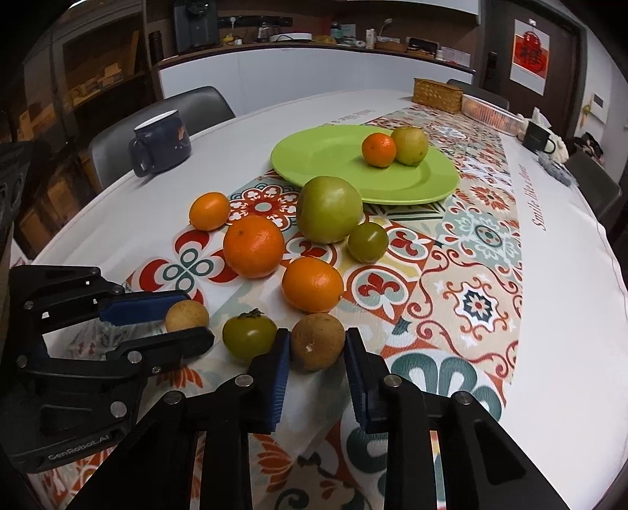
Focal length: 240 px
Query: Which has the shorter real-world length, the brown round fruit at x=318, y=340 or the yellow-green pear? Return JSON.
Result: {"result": "brown round fruit"}
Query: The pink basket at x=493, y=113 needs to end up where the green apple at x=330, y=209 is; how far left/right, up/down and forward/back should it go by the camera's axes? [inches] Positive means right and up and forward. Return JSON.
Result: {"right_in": -22.3, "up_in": -18.6, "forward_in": -14.0}
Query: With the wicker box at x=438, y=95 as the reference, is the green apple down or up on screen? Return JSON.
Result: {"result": "down"}
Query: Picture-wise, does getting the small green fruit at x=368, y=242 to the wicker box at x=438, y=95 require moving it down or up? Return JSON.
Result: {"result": "up"}
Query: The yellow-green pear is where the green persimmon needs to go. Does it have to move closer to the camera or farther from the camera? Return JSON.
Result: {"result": "farther"}
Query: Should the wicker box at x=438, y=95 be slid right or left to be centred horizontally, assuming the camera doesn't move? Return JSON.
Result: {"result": "left"}
